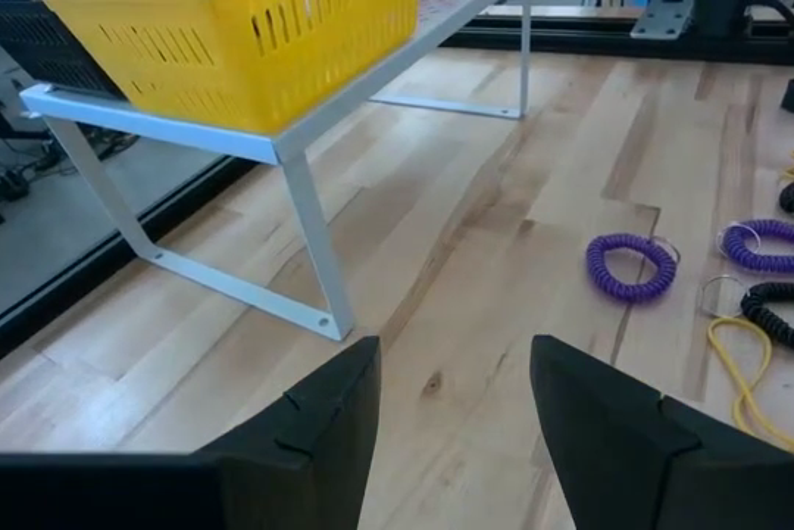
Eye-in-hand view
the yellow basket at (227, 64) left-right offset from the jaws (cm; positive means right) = -8.2
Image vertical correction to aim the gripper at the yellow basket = up
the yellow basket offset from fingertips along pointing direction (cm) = 9.9
